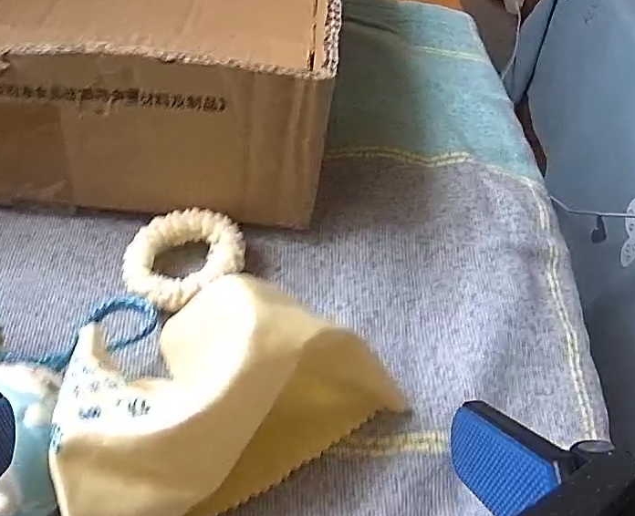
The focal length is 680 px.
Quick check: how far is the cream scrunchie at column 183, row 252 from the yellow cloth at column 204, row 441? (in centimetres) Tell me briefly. It comes to 10.9 cm.
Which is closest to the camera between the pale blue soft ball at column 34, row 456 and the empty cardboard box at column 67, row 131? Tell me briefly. The pale blue soft ball is in front.
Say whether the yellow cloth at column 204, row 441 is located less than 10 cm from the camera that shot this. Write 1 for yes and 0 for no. 0
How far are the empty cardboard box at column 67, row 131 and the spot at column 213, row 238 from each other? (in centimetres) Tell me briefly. Somewhere around 7.0 cm.
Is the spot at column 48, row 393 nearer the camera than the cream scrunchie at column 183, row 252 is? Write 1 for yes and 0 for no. 1
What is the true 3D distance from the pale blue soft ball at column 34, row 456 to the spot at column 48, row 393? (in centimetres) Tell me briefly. It comes to 2.0 cm.
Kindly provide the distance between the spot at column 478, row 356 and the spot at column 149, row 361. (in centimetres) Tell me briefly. Around 12.1 cm.
